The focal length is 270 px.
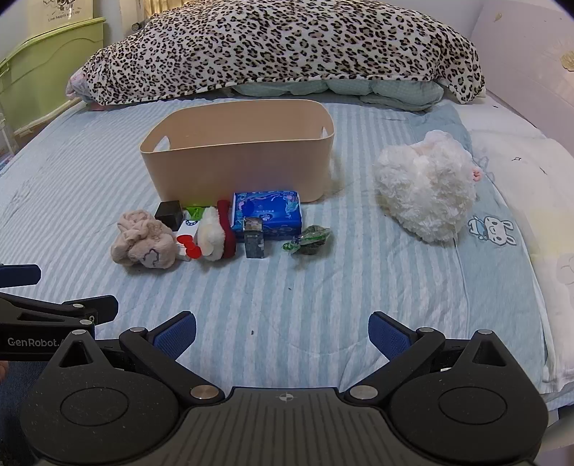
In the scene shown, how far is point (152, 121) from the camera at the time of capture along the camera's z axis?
27.49 inches

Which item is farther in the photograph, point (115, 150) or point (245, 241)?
point (115, 150)

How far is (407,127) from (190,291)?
0.70 m

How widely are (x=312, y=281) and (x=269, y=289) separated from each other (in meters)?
0.06

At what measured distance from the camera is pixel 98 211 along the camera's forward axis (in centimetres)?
42.4

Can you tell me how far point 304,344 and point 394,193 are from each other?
0.787ft

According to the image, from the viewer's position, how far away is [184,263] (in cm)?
34.8

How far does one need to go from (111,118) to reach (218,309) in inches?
34.83

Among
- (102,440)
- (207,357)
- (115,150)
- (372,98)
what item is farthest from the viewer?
(372,98)

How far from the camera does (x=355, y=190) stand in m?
0.45

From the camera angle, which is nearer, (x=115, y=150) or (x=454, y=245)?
(x=454, y=245)

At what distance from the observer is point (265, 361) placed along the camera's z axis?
268 mm

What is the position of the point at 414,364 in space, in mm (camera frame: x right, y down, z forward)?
(37, 38, 65)

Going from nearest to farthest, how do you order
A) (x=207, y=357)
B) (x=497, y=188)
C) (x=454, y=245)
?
1. (x=207, y=357)
2. (x=454, y=245)
3. (x=497, y=188)

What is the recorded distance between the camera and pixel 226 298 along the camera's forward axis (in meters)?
0.32

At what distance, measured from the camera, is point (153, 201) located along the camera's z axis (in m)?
0.44

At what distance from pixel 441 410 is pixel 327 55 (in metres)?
0.85

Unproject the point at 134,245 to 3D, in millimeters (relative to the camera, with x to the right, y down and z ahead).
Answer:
(-191, 13, 299)

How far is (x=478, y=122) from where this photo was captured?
614 mm

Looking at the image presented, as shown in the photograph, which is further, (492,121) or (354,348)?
(492,121)

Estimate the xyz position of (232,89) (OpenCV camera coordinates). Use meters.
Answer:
(-0.186, -0.497, 0.827)

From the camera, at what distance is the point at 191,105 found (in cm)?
76.4
